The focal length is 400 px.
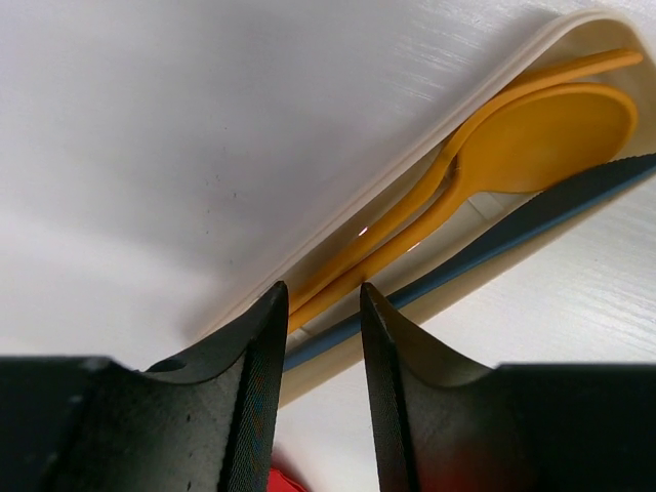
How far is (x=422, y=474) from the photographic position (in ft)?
0.206

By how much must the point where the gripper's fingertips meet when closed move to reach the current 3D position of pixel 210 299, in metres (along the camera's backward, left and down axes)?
(-0.026, 0.049, 0.006)

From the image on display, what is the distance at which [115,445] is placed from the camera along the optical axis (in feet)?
0.125

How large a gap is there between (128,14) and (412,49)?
0.274ft

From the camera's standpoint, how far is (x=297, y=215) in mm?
147

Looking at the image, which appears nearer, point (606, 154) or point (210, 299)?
point (606, 154)

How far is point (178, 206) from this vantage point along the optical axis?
0.151 meters

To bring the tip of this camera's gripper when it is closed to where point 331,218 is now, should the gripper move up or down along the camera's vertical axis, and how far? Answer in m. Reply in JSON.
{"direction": "up", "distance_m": 0.028}

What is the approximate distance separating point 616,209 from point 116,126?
170 millimetres

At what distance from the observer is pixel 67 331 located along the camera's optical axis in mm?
199

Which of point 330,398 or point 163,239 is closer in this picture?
point 163,239

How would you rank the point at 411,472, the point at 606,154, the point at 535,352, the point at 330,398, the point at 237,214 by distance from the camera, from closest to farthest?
the point at 411,472
the point at 606,154
the point at 237,214
the point at 535,352
the point at 330,398

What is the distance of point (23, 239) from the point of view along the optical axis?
169mm

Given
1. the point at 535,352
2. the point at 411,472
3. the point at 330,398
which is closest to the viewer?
the point at 411,472

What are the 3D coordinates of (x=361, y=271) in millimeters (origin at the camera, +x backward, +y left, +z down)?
(-150, -12, 10)

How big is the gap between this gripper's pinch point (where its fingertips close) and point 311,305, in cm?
1.3

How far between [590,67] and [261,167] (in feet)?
0.326

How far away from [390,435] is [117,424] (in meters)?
0.057

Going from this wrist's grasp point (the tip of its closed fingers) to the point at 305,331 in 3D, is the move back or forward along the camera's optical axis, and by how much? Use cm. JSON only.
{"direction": "forward", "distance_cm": 2.4}

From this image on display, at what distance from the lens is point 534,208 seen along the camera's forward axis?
13.0 cm

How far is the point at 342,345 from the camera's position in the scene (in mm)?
177

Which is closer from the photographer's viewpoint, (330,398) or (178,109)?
(178,109)

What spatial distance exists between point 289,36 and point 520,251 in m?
0.103

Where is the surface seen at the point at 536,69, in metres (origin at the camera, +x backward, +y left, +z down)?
(-0.110, -0.057, -0.049)

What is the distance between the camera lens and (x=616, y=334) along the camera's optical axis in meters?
0.160

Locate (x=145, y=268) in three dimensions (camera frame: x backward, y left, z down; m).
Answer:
(-0.170, 0.078, 0.010)

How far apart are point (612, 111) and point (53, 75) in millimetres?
170
